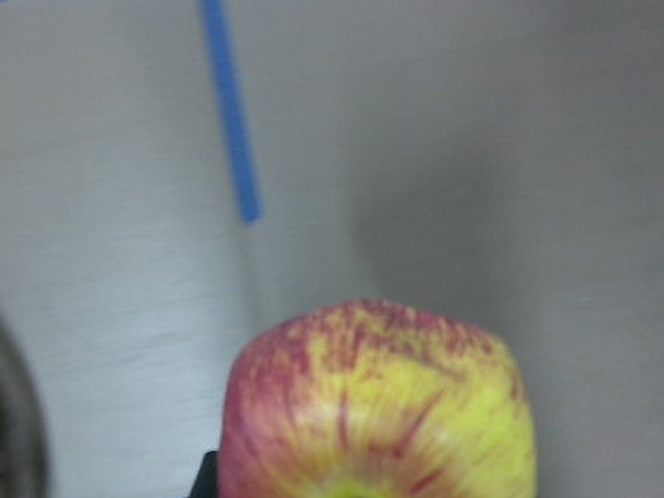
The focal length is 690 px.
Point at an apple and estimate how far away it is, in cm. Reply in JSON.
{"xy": [376, 451], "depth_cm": 11.9}
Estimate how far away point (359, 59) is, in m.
0.275
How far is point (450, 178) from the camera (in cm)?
27.7
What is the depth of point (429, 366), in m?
0.127
